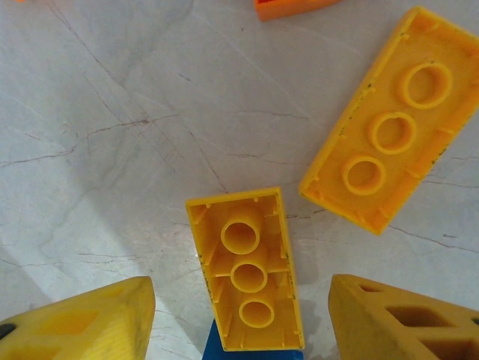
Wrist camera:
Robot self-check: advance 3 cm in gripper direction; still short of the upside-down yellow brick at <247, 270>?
No

